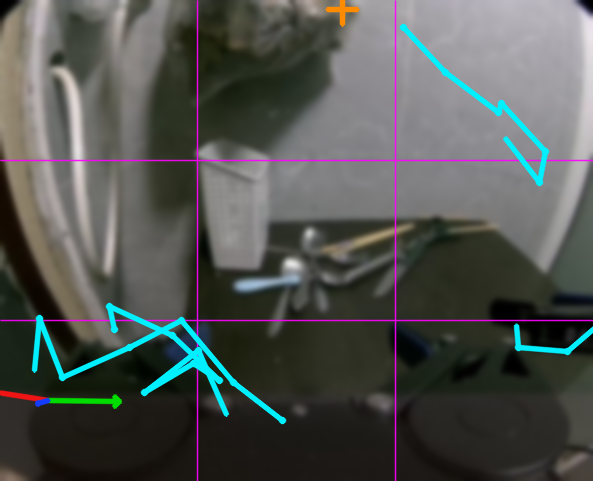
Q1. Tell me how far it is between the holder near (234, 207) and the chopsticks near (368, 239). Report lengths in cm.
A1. In the real scene, the holder near (234, 207) and the chopsticks near (368, 239) are separated by 24.6 cm, point to point.

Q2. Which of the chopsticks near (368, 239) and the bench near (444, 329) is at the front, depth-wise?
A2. The nearer to the camera, of the chopsticks near (368, 239) and the bench near (444, 329), is the bench.

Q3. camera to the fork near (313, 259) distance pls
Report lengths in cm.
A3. From the lens, the fork near (313, 259) is about 41.1 cm away.

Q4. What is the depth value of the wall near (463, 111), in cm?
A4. From the lens, the wall near (463, 111) is about 44.7 cm away.

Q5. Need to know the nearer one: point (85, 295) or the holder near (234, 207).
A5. Depth-wise, of point (85, 295) and the holder near (234, 207), the nearer is the holder near (234, 207).

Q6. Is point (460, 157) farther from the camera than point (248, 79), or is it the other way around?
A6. Of point (460, 157) and point (248, 79), the more remote from the camera is point (460, 157).

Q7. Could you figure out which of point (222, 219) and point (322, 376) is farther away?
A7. Of point (222, 219) and point (322, 376), the more distant from the viewpoint is point (222, 219).

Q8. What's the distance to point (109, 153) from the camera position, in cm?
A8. In camera coordinates, point (109, 153) has a depth of 38.0 cm.

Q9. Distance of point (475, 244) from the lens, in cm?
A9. From where the picture was taken, point (475, 244) is about 50.1 cm away.

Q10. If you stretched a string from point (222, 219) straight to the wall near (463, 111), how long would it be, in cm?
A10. Measured point to point, point (222, 219) and the wall near (463, 111) are 51.7 cm apart.

